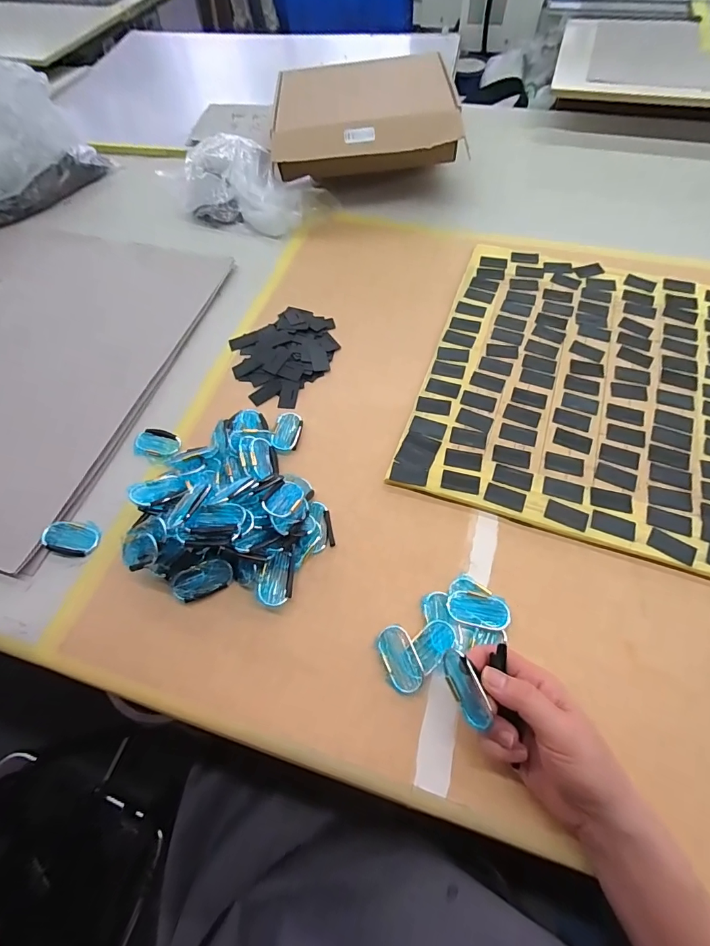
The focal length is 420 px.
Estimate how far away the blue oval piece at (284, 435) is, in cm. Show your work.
Endpoints: (293, 412), (279, 453)
True size ≈ 5.5 cm
Size in pixels = √((293 - 279)² + (453 - 412)²) = 43 px
Distance = focal length · true size / size in pixels = 420 · 5.5 / 43 = 53.7 cm
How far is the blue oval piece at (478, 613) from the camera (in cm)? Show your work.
Endpoints: (446, 606), (510, 614)
True size ≈ 6.2 cm
Size in pixels = √((510 - 446)² + (614 - 606)²) = 64 px
Distance = focal length · true size / size in pixels = 420 · 6.2 / 64 = 40.7 cm
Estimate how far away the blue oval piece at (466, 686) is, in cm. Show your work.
Endpoints: (446, 652), (489, 730)
True size ≈ 6.7 cm
Size in pixels = √((489 - 446)² + (730 - 652)²) = 89 px
Distance = focal length · true size / size in pixels = 420 · 6.7 / 89 = 31.6 cm
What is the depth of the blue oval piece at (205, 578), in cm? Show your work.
Endpoints: (172, 593), (231, 566)
True size ≈ 6.6 cm
Size in pixels = √((231 - 172)² + (593 - 566)²) = 65 px
Distance = focal length · true size / size in pixels = 420 · 6.6 / 65 = 42.6 cm
